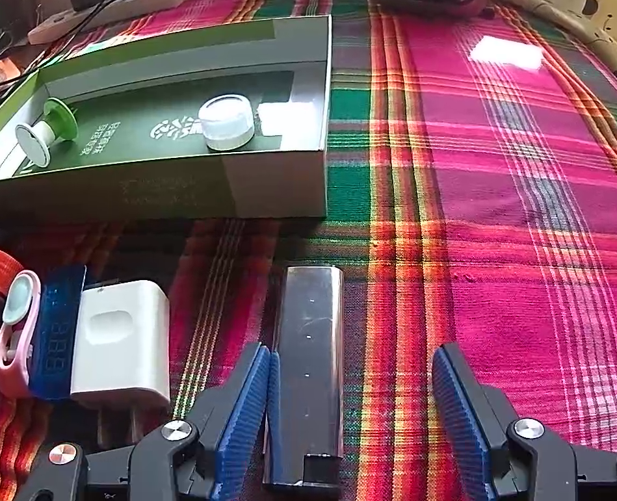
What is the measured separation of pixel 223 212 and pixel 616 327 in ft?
0.553

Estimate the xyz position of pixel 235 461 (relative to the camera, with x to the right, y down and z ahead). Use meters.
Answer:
(-0.017, 0.045, 0.076)

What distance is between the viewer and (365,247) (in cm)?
15.5

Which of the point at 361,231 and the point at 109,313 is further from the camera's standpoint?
the point at 361,231

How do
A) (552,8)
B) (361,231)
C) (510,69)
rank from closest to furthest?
(361,231)
(510,69)
(552,8)

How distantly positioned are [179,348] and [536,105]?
24.6 centimetres

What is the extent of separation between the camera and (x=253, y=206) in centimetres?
16.3

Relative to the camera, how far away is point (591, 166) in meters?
0.177

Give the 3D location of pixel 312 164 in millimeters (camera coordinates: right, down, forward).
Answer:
(1, -31, 144)

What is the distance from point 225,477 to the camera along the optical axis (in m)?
0.069

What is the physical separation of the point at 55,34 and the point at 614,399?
0.667 metres

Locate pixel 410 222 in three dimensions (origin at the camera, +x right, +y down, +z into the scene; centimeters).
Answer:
(4.2, -1.2, 16.1)

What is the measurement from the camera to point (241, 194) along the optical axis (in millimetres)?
158

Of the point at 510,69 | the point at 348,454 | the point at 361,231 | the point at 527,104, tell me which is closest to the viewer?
the point at 348,454

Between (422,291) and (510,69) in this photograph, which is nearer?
(422,291)

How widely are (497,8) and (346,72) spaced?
264 mm

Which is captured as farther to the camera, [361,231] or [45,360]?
[361,231]

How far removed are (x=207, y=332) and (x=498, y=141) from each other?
0.567 feet

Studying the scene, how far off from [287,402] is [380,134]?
146 millimetres

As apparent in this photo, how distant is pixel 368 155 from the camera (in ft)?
0.621

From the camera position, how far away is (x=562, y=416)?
10.4 cm

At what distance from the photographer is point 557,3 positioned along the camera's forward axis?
34.8cm

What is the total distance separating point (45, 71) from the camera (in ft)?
0.828
